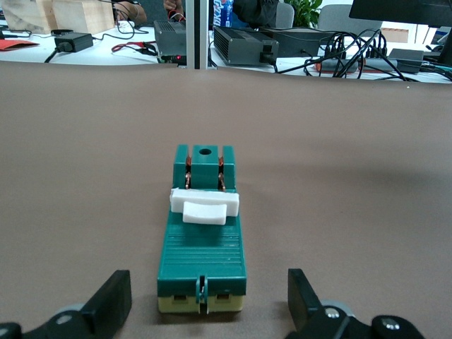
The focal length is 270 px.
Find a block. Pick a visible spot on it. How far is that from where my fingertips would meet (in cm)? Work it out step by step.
Where the fingertips would meet: pixel (211, 276), depth ≈ 16.4 cm
Block: pixel (79, 15), depth ≈ 83.6 cm
Ahead = object depth - fingertip depth = 83.6 - 16.4 = 67.2 cm
Right of the fingertips ≈ -44.8 cm
Down from the fingertips ≈ -54.5 cm
Distance = √(ahead² + right² + down²) = √(67.2² + (-44.8)² + (-54.5)²) = 97.4 cm
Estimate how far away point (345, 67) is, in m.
0.617
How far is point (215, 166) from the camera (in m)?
0.175
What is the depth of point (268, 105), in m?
0.404
